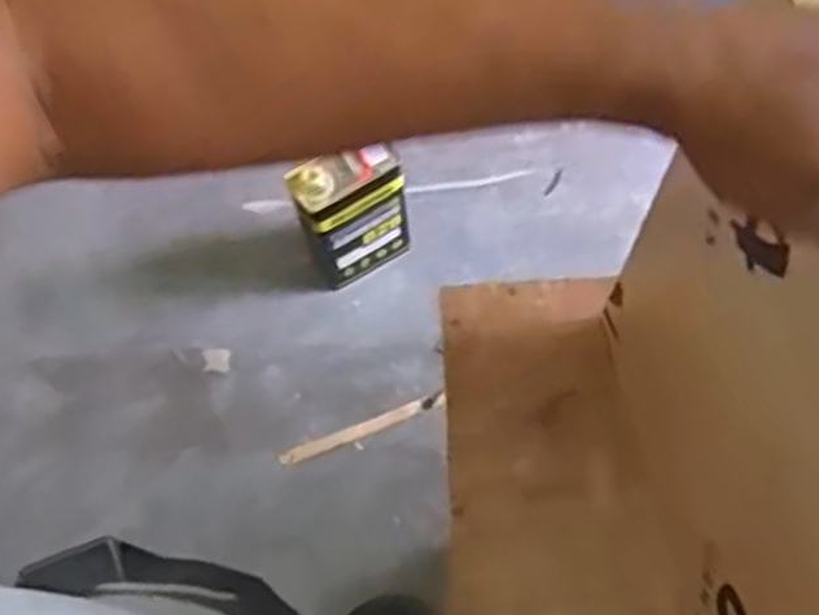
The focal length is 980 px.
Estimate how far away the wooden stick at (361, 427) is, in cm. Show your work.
Opposite edges: (279, 462), (444, 398)
True span ≈ 28.5 cm
Apparent span = √((444 − 279)² + (462 − 398)²) = 177 px
Distance = focal length × true span ÷ apparent span = 980 × 28.5 ÷ 177 = 157.8 cm
